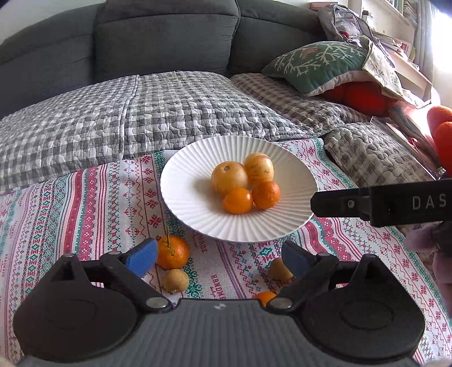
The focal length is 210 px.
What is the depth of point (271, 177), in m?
0.283
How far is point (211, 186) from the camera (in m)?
0.302
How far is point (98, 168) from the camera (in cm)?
31.8
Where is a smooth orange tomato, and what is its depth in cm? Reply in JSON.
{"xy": [237, 201], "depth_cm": 25.8}
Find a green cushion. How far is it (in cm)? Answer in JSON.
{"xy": [314, 68], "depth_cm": 45.5}
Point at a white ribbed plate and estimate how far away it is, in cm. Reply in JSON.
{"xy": [189, 195], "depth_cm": 27.2}
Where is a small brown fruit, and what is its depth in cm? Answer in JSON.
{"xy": [278, 272], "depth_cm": 20.5}
